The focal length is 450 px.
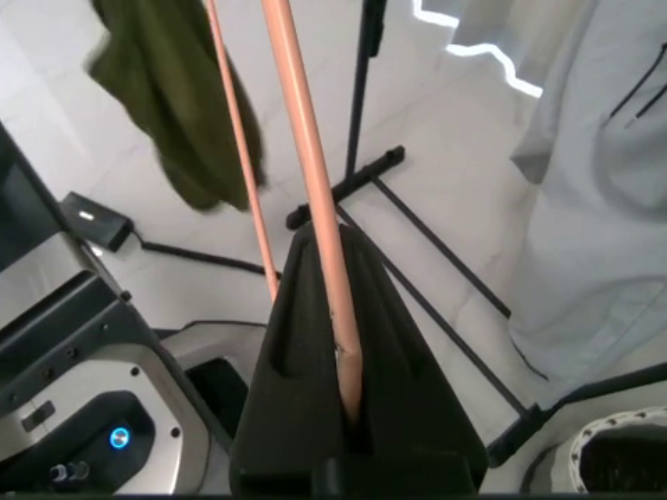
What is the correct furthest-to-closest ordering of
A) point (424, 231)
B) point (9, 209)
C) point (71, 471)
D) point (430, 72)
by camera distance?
point (430, 72) > point (424, 231) > point (9, 209) > point (71, 471)

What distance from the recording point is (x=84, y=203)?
115.0 cm

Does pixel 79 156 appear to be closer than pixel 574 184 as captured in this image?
No

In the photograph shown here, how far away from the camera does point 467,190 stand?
1312 mm

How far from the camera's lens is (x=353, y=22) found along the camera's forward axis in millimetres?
1590

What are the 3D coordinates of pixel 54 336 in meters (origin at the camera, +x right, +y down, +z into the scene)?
(-0.248, 0.078, 0.376)

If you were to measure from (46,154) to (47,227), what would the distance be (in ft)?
3.54

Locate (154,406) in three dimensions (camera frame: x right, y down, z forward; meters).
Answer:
(-0.143, 0.125, 0.346)

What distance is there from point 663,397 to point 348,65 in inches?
48.96

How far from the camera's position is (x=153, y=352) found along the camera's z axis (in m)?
0.38

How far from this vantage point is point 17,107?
4.367 ft

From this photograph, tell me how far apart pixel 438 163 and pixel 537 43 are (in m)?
0.47

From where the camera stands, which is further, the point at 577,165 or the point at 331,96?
the point at 331,96

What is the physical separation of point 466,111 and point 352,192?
0.47 meters

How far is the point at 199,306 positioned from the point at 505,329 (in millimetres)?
757

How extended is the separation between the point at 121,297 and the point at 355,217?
90.0 cm

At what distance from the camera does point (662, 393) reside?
1.06 m

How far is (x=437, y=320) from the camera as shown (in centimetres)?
113.5

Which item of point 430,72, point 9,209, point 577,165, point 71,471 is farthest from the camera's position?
point 430,72

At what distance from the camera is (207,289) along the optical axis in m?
1.13

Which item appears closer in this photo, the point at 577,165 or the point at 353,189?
the point at 577,165

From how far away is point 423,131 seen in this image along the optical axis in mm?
1400

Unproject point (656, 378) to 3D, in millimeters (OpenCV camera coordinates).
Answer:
(497, 199, 735)
